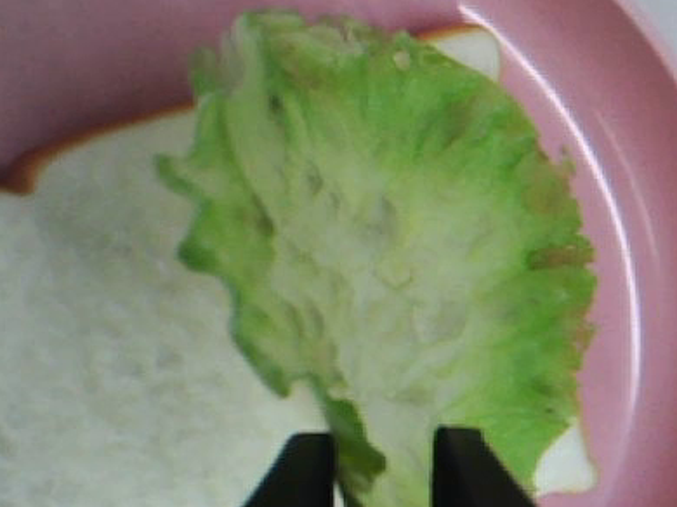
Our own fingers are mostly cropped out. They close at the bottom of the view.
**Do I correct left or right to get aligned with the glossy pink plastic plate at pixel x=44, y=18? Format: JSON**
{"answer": "left"}

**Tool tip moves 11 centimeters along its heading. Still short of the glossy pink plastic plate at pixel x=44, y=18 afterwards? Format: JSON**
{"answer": false}

